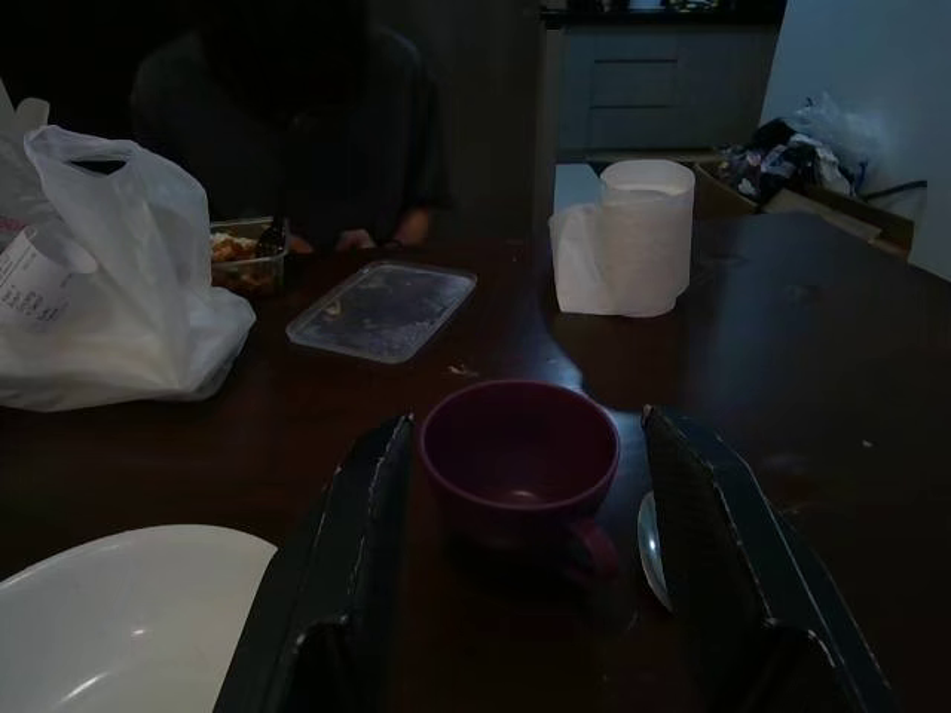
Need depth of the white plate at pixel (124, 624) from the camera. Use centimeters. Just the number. 24.9
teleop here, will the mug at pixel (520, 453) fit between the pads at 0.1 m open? Yes
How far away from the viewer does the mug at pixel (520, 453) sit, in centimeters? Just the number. 32.5
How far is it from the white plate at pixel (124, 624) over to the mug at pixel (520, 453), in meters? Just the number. 0.195
